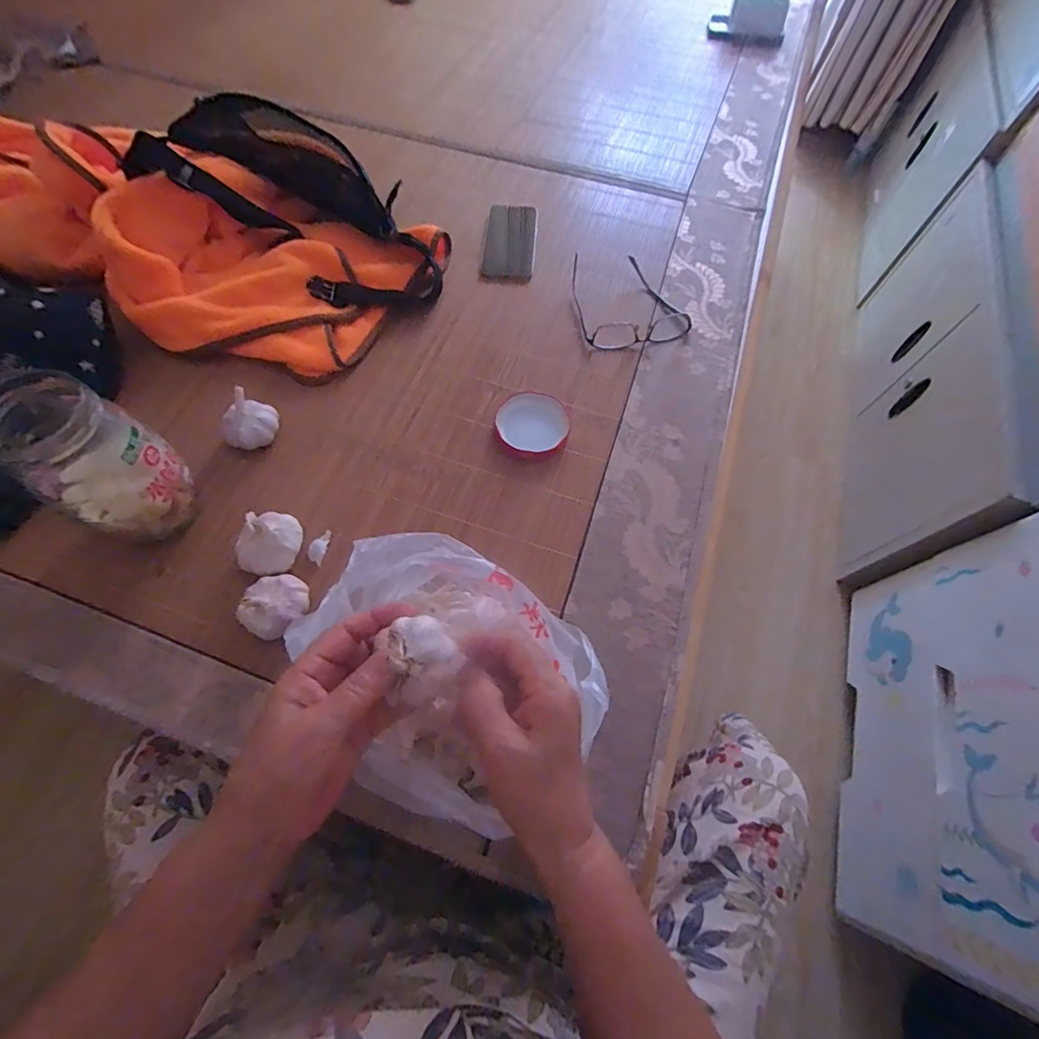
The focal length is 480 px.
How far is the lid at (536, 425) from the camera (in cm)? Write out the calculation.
Opposite edges: (493, 425), (569, 425)
Real size ≈ 8.2 cm
Size in the image = 569 − 493 = 76 px
Distance = focal length × real size ÷ size in the image = 480 × 8.2 ÷ 76 = 51.8 cm
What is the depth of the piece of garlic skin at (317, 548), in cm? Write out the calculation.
Opposite edges: (326, 530), (311, 562)
Real size ≈ 3.5 cm
Size in the image = √((326 − 311)² + (562 − 530)²) = 35 px
Distance = focal length × real size ÷ size in the image = 480 × 3.5 ÷ 35 = 48.0 cm
